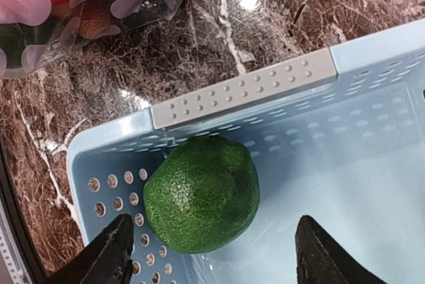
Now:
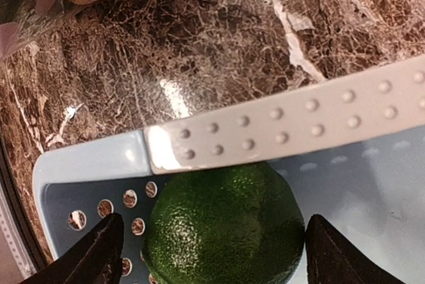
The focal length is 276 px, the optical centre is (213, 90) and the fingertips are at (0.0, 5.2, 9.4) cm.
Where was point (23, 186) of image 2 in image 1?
[24, 194]
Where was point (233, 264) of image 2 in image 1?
[212, 203]
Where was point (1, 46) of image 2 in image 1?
[34, 61]
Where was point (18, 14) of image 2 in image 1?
[50, 40]
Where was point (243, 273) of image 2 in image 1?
[216, 211]
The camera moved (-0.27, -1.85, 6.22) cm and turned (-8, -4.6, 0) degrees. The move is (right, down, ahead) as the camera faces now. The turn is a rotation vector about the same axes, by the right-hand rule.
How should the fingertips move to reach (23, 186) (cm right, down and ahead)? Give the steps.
Same point in image 1: (24, 194)
Lens distortion: too large to triangulate
Depth ≈ 24.7 cm
Right of the camera ≈ -21.4 cm
Down from the camera ≈ 10.7 cm
Offset = (right, down, depth) - fingertips = (-21.4, 10.7, 24.7) - (0.0, 5.2, 9.4) = (-21.4, 5.5, 15.3) cm
Would closing now pinch that exact spot? no
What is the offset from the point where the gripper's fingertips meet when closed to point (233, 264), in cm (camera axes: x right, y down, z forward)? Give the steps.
Same point in image 1: (212, 203)
Lens distortion: too large to triangulate
Depth ≈ 7.4 cm
Right of the camera ≈ 0.6 cm
Down from the camera ≈ 5.3 cm
Offset = (right, down, depth) - fingertips = (0.6, 5.3, 7.4) - (0.0, 5.2, 9.4) = (0.6, 0.1, -2.0) cm
Would closing now pinch that exact spot? yes
